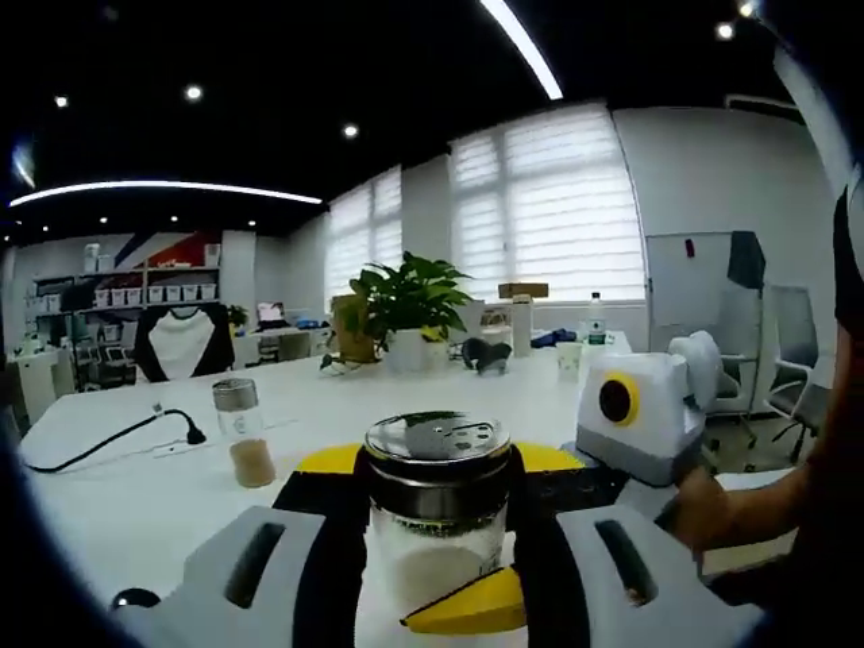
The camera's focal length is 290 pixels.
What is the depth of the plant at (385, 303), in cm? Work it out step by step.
Physical span ~ 32.9 cm
Opposite edges: (346, 312), (456, 287)
Apparent span = sqrt((456 - 346)**2 + (312 - 287)**2) = 113 px
Depth = focal length * physical span / apparent span = 290 * 32.9 / 113 = 84.4 cm
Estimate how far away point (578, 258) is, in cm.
202.1
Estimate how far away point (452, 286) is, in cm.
86.9
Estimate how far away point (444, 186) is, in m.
2.665
